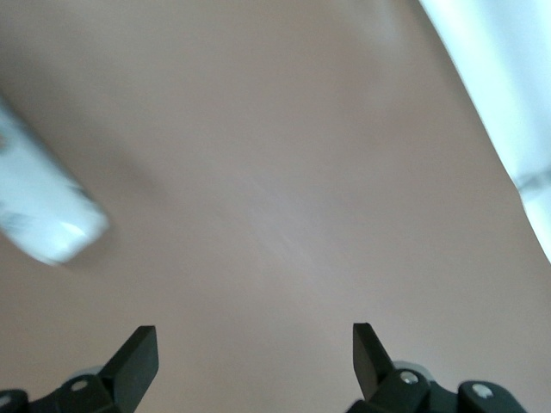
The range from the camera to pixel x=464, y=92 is 51.2 centimeters.
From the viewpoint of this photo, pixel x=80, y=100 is 35.2 centimeters away.
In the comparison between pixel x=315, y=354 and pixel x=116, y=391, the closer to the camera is pixel x=116, y=391.
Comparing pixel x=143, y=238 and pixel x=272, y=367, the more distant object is pixel x=272, y=367.
